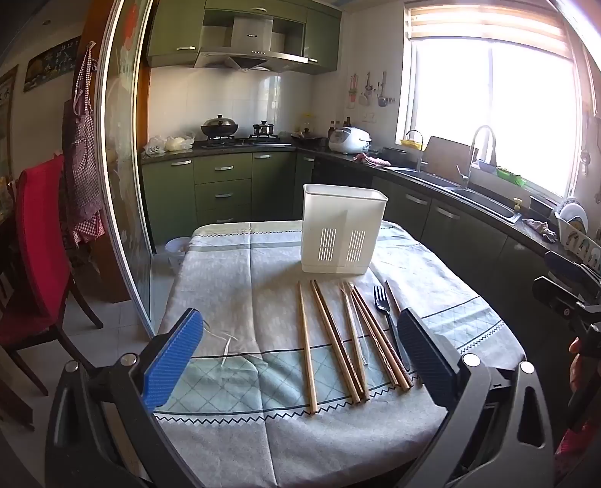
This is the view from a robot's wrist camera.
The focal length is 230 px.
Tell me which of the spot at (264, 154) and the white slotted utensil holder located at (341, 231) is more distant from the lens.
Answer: spot at (264, 154)
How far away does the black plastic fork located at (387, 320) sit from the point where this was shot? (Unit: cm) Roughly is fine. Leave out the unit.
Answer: 35
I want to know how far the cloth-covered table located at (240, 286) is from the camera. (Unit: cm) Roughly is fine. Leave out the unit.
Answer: 40
